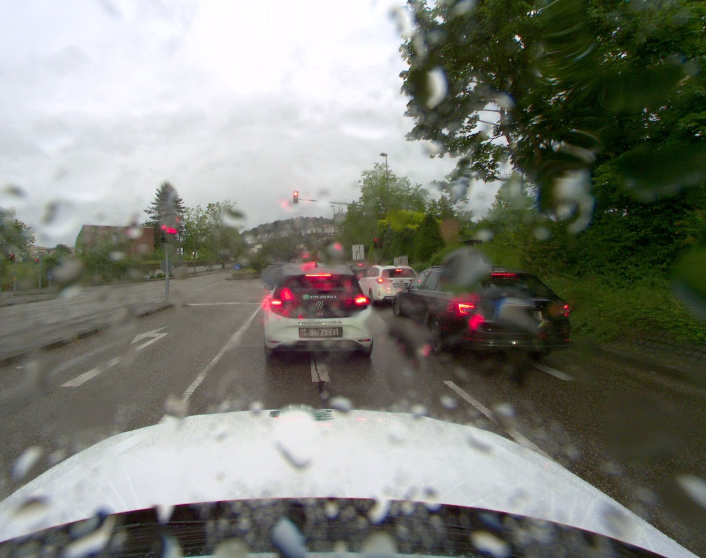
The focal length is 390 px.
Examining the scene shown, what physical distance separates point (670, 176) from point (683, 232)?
3.91 ft

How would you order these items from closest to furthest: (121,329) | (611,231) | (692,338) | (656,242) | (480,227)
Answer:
(692,338), (121,329), (656,242), (611,231), (480,227)

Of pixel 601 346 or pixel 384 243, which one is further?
pixel 384 243

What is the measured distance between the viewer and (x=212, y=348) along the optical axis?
6780 mm

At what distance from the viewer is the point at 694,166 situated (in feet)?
28.9

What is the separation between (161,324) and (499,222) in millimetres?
20477

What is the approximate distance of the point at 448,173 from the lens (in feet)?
54.0

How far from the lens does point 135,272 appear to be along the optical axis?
3982 cm

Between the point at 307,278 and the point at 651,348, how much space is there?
559 centimetres

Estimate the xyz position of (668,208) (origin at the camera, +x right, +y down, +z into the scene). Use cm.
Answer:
(667, -154, 949)

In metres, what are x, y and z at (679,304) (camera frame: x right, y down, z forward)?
(5.21, 0.39, 7.26)

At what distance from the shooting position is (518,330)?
19.3 ft

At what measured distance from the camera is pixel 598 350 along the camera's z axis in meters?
7.50

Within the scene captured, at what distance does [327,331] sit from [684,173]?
8.21m

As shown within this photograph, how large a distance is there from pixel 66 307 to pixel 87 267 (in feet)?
96.0

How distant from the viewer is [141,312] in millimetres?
10892

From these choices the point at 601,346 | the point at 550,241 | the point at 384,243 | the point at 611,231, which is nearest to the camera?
the point at 601,346

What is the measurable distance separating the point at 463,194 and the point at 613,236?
713 centimetres

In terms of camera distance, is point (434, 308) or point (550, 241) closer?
point (434, 308)

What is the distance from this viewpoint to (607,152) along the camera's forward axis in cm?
1043

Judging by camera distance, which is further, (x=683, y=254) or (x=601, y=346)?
(x=683, y=254)

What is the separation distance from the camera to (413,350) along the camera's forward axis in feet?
22.7

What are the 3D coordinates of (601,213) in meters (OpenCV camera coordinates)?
(5.81, -1.58, 10.27)
